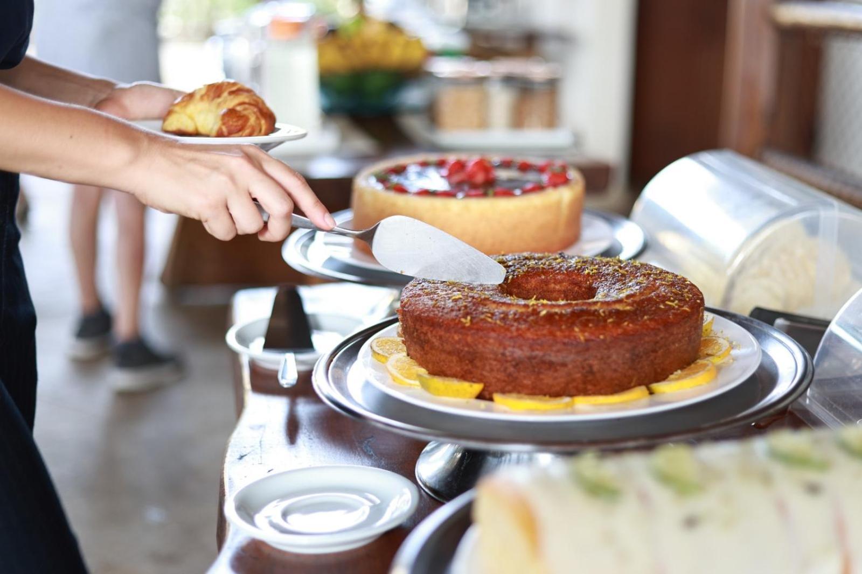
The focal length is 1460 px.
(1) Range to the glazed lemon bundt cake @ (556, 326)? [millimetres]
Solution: 1099 mm
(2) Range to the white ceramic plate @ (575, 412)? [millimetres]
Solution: 1069 mm
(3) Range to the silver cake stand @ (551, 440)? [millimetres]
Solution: 1014 mm
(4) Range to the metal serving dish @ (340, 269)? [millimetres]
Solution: 1443 mm
